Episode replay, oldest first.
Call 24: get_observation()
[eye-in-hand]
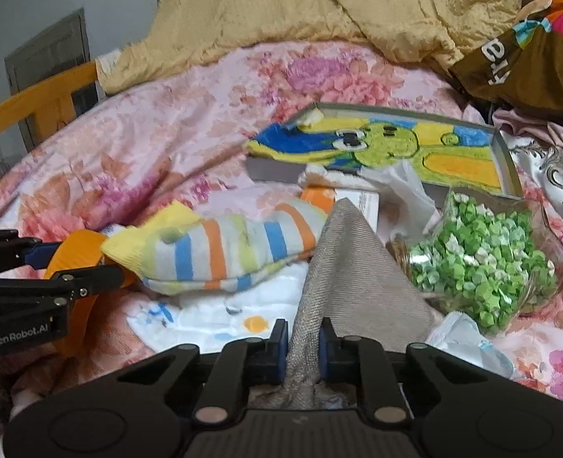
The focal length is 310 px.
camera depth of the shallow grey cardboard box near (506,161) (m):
0.343
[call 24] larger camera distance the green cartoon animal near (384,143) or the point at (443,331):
green cartoon animal near (384,143)
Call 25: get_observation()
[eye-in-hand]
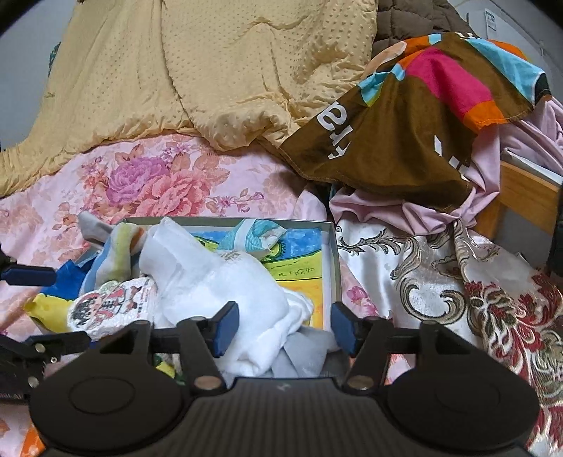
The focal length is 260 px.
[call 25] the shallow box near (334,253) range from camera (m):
0.306
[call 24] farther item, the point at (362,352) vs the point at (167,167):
point at (167,167)
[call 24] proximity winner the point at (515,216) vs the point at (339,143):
point at (515,216)
